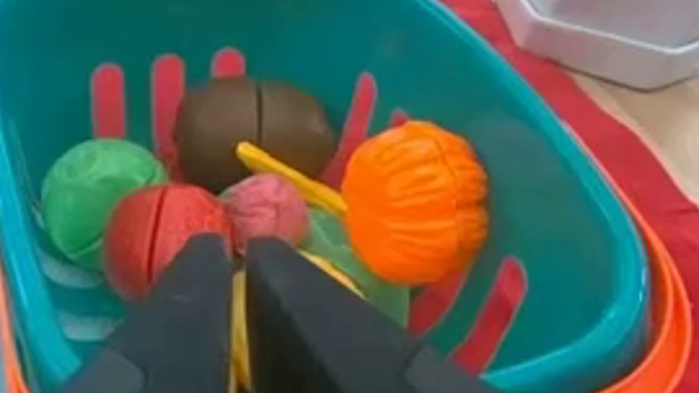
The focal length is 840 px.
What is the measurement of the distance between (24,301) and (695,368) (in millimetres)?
246

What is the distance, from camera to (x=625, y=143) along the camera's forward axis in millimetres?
427

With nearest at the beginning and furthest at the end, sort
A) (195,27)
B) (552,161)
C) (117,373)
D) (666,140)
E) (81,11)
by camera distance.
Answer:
(117,373) → (552,161) → (81,11) → (195,27) → (666,140)

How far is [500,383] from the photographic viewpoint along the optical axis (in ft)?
0.65

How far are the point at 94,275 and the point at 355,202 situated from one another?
0.333 ft

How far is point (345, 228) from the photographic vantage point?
293 mm

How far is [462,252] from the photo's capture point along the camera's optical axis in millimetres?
278

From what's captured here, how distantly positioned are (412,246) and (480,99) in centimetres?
5.4

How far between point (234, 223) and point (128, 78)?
101 millimetres

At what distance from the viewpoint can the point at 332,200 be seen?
312 millimetres

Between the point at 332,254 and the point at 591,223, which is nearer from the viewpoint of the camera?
the point at 591,223

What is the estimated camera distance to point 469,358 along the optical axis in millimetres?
297

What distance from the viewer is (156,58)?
1.143ft

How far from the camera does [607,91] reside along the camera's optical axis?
0.47 metres

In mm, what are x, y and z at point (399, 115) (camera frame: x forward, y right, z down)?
(329, 18, -31)

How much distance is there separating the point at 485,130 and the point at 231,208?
8.7 centimetres

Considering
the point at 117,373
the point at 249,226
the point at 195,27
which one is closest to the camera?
the point at 117,373

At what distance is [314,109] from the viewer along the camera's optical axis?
0.35 meters

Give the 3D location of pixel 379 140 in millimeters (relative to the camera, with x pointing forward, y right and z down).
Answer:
(283, 8, -18)

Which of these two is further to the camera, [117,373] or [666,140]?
[666,140]

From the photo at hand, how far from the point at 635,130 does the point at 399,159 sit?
214 mm

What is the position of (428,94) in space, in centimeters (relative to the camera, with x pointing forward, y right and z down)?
(31.4, 2.7, -3.7)

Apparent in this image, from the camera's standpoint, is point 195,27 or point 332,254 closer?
point 332,254
